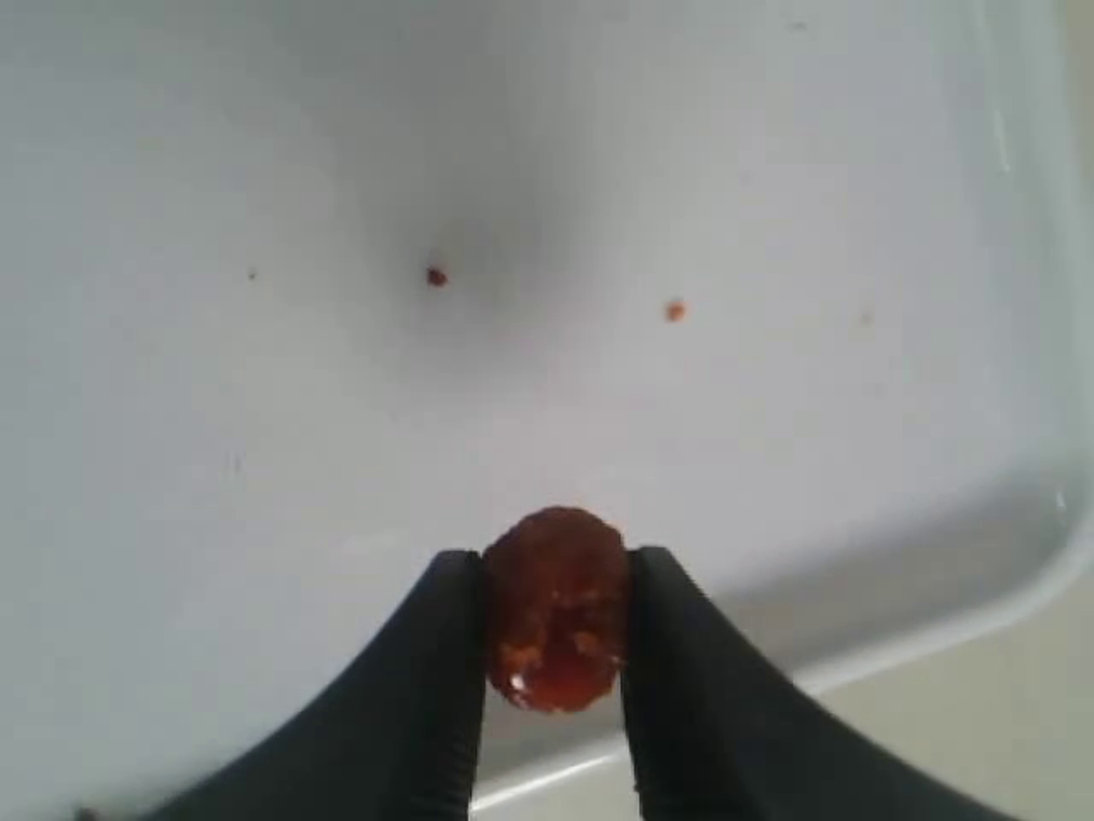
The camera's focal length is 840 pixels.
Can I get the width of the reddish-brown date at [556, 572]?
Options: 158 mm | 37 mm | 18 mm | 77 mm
18 mm
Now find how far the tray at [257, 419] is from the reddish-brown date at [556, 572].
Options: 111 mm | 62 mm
62 mm
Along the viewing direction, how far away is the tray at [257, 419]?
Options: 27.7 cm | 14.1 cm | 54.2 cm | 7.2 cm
14.1 cm
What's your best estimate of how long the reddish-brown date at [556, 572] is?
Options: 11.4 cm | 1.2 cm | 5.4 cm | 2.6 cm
2.6 cm
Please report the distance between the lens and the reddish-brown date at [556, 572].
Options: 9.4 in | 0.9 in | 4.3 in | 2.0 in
4.3 in
